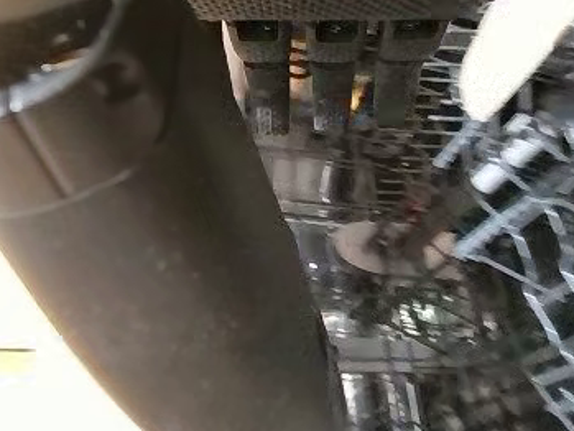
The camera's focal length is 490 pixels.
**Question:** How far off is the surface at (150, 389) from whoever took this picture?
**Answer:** 3 in

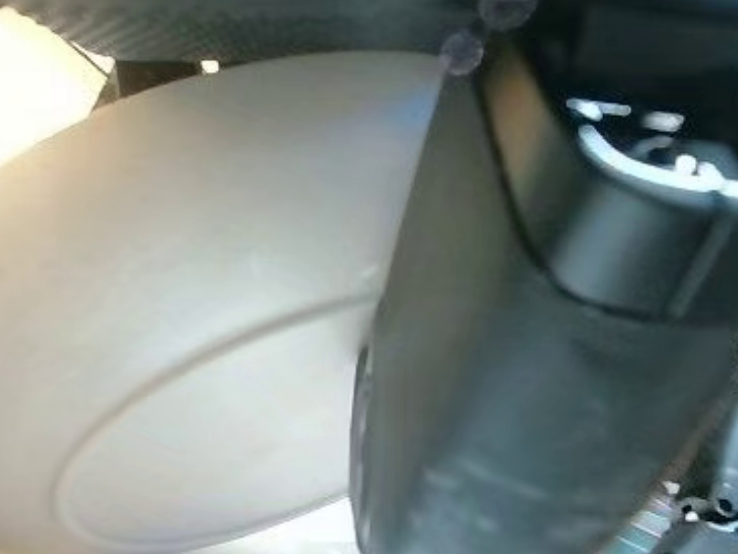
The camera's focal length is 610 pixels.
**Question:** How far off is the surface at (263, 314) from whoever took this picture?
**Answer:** 4 in

